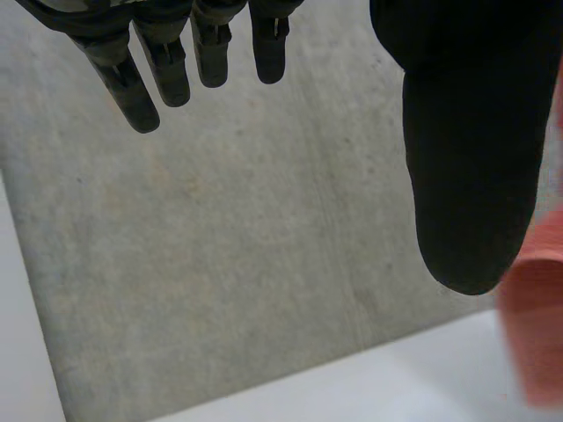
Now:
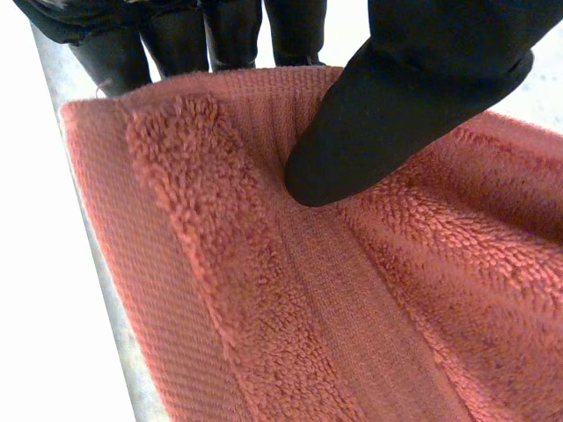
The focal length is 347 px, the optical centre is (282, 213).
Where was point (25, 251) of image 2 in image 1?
out of view
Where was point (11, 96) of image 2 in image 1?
out of view
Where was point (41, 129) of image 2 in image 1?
out of view
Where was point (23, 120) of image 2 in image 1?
out of view
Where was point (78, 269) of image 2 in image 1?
out of view
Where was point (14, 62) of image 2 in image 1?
out of view
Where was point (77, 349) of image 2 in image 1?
out of view
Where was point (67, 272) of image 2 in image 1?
out of view
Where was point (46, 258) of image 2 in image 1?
out of view
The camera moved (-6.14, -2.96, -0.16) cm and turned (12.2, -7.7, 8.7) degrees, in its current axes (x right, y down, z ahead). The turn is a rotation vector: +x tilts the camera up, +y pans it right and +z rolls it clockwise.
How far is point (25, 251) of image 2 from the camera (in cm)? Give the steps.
In image 1: out of view, so can't triangulate
Depth ≈ 60.0 cm
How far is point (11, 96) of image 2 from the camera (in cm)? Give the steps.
In image 1: out of view, so can't triangulate
Depth ≈ 68.8 cm
